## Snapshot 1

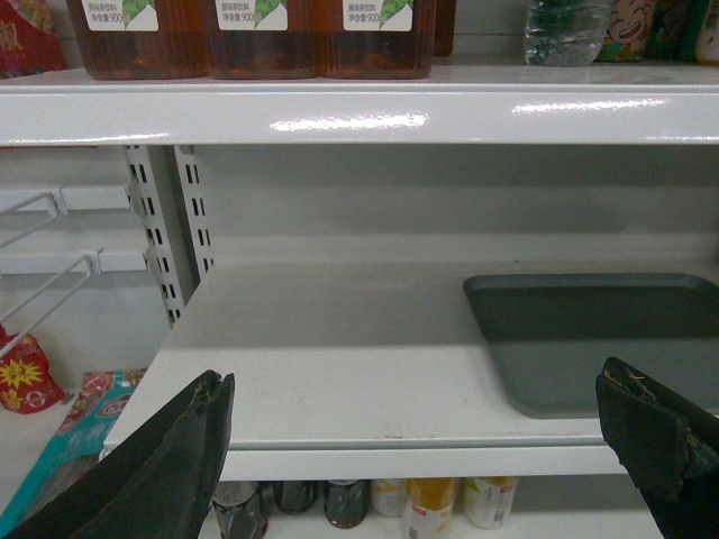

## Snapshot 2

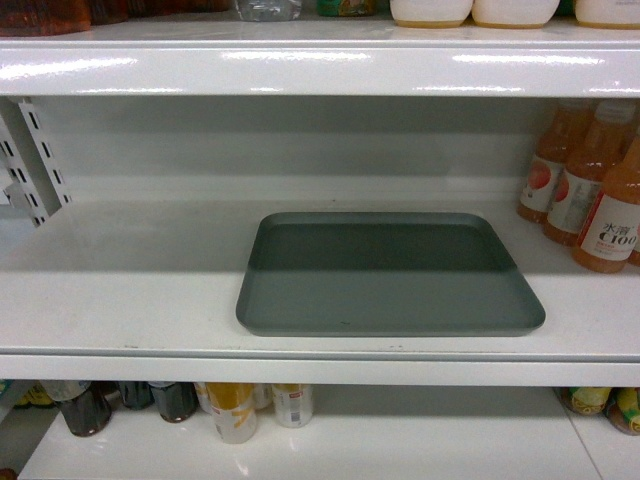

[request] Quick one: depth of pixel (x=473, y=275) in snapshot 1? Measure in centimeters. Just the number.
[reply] 65.4
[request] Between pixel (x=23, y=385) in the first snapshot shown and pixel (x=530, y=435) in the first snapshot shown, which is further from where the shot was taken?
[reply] pixel (x=23, y=385) in the first snapshot shown
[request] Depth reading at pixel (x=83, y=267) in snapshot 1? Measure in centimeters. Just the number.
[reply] 64.7
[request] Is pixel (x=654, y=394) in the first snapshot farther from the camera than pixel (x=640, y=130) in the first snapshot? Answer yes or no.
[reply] no
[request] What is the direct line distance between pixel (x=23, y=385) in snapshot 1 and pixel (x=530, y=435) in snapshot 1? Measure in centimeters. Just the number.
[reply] 75.2
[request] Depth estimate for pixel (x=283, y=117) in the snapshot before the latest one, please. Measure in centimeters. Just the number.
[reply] 24.8
